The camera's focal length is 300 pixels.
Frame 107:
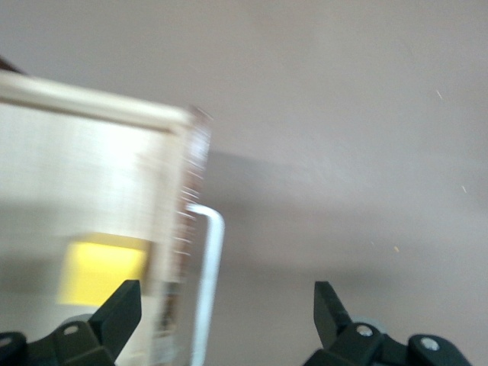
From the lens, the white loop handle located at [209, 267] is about 16.4 inches away.
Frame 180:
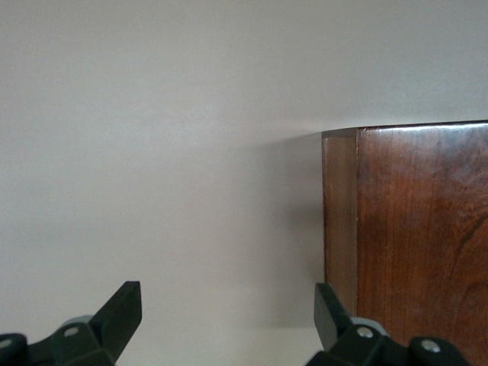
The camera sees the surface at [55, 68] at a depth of 22.6 inches.
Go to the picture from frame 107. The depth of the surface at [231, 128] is 16.7 inches.
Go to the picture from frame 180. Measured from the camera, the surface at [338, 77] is 21.6 inches away.
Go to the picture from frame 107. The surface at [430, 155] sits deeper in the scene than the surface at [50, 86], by 10.1 inches.
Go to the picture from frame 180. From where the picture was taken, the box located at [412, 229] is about 14.5 inches away.
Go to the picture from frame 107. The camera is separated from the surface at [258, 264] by 17.1 inches.
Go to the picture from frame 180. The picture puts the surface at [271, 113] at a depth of 22.3 inches.
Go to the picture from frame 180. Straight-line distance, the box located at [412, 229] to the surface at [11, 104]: 29.4 inches.
